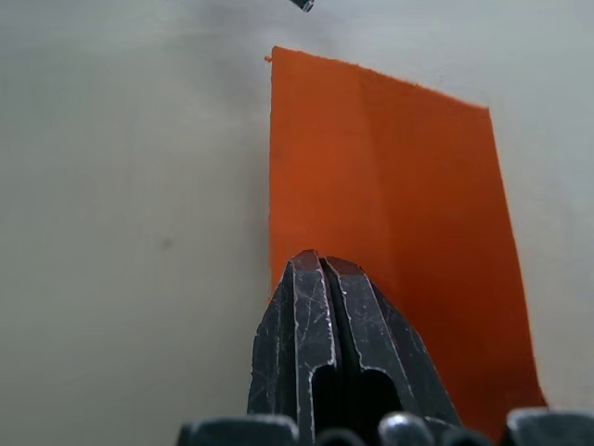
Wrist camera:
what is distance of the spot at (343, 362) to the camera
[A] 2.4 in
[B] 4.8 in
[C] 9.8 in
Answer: [A] 2.4 in
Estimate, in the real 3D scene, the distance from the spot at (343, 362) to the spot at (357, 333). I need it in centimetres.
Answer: 0.6 cm.
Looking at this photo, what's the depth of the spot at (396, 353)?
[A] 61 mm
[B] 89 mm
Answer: [A] 61 mm
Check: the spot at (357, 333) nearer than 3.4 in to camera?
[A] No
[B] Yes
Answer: [B] Yes
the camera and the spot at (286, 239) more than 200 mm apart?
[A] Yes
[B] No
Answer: [B] No
